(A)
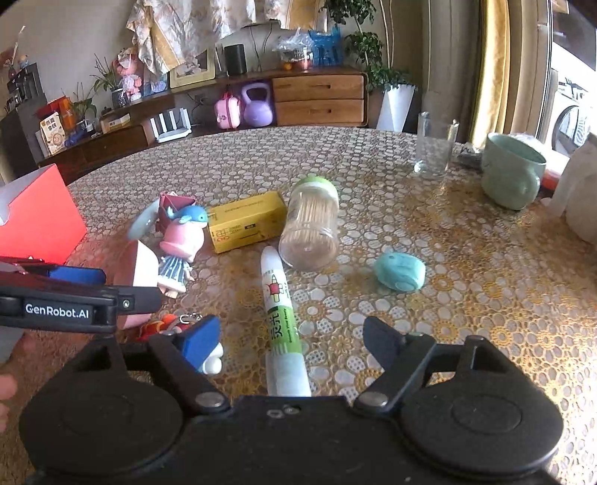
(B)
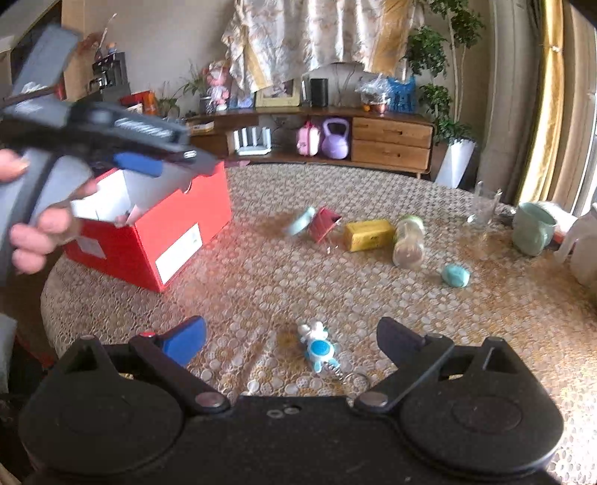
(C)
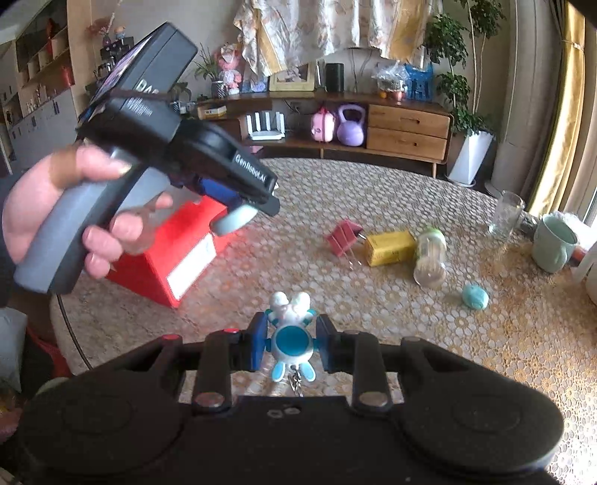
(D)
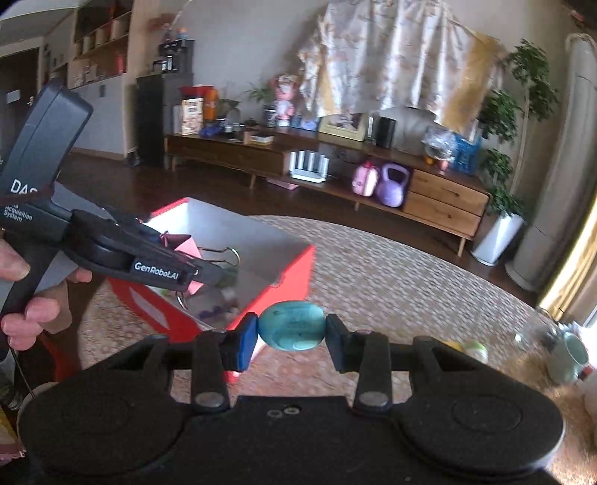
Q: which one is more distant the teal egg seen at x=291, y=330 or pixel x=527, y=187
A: Pixel x=527, y=187
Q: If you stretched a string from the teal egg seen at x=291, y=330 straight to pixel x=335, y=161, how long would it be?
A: 2042 mm
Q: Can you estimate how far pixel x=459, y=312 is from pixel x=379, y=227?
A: 1382 mm
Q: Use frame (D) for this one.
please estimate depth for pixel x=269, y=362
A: 362 mm
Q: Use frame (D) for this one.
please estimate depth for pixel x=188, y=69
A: 2039 mm
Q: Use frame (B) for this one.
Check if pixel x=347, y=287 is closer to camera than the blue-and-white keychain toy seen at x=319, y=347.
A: Nope
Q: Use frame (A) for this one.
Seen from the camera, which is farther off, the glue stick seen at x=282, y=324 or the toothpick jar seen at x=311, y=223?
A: The toothpick jar
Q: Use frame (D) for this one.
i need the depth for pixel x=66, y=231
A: 101 mm
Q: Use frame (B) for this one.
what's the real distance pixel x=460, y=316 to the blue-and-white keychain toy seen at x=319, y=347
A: 183 mm
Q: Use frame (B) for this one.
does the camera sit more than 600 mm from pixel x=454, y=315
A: Nope
